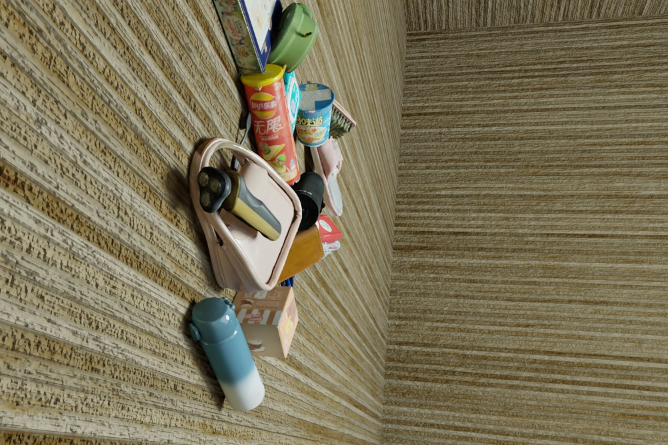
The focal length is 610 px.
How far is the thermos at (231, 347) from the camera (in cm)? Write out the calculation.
Edge pixels: (205, 298), (247, 410)
Real span parallel to the image plane ≈ 18.0 cm
Apparent span = √((247 − 205)² + (410 − 298)²) = 120 px
Depth = focal length × real span ÷ apparent span = 610 × 18.0 ÷ 120 = 91.5 cm
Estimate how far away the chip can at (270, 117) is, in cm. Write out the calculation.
Edge pixels: (270, 63), (288, 184)
Real span parallel to the image plane ≈ 21.6 cm
Apparent span = √((288 − 270)² + (184 − 63)²) = 122 px
Depth = focal length × real span ÷ apparent span = 610 × 21.6 ÷ 122 = 108.0 cm
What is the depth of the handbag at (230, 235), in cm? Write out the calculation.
Edge pixels: (223, 138), (269, 290)
Real span parallel to the image plane ≈ 24.2 cm
Apparent span = √((269 − 223)² + (290 − 138)²) = 159 px
Depth = focal length × real span ÷ apparent span = 610 × 24.2 ÷ 159 = 92.8 cm
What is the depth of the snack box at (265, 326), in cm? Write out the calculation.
Edge pixels: (277, 286), (277, 358)
Real span parallel to the image plane ≈ 12.0 cm
Apparent span = 358 − 286 = 72 px
Depth = focal length × real span ÷ apparent span = 610 × 12.0 ÷ 72 = 101.7 cm
